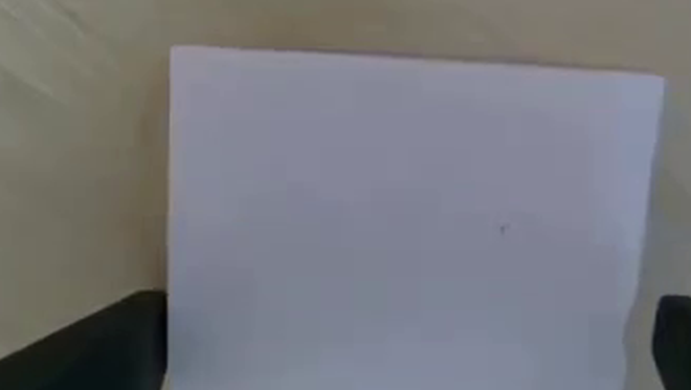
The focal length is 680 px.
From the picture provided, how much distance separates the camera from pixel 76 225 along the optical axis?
10.7 cm

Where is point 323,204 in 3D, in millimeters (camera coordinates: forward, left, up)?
(109, 4, -2)

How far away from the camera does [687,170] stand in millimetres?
117

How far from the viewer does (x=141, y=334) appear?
9.3 cm

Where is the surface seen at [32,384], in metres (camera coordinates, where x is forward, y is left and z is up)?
(0.073, 0.034, -0.021)

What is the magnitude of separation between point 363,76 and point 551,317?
0.176 feet

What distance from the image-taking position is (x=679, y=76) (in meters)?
0.114

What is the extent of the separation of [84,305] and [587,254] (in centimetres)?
8.5

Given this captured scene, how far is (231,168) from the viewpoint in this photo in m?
0.107

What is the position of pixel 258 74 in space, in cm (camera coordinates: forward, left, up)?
(10.5, 1.3, 1.8)

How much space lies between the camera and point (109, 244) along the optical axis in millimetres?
108

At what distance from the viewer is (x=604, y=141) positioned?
11.4 cm

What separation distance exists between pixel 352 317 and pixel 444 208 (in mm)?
24

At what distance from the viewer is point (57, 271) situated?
0.108 m

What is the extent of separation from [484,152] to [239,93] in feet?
0.133

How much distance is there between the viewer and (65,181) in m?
0.106

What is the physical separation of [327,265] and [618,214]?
2.02 inches
